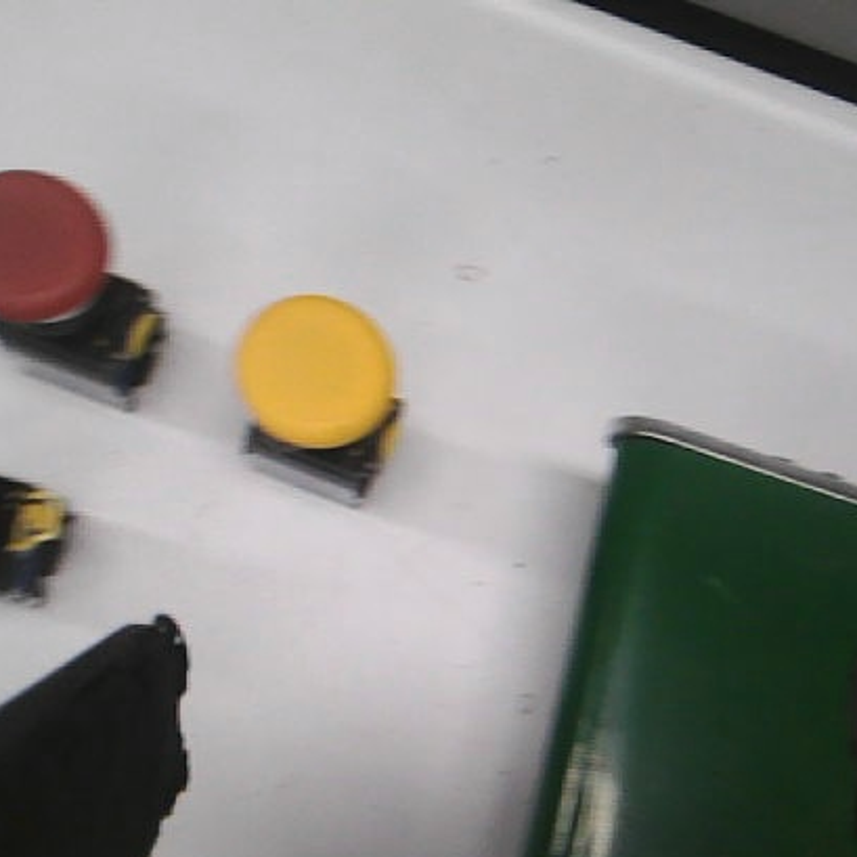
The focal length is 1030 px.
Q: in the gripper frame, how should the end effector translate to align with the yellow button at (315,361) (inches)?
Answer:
left by 1.9, up by 0.3
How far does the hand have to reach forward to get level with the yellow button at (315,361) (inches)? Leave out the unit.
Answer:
5.6
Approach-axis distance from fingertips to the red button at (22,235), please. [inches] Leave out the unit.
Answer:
5.9
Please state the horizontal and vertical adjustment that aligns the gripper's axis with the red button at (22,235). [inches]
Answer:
left by 4.6, up by 1.4
